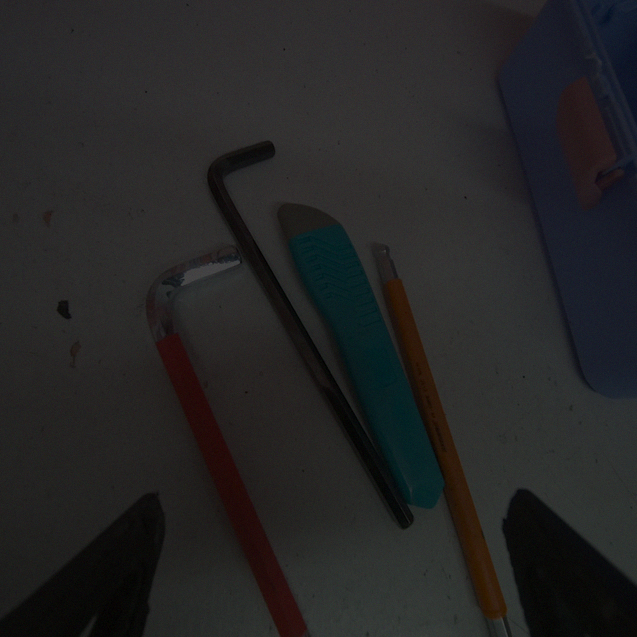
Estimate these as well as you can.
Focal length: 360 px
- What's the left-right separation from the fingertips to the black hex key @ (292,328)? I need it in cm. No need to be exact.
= left 2
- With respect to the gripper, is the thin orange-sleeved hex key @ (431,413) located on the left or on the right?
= right
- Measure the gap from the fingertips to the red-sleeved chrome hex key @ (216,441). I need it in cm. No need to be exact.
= 7
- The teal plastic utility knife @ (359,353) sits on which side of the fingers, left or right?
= right
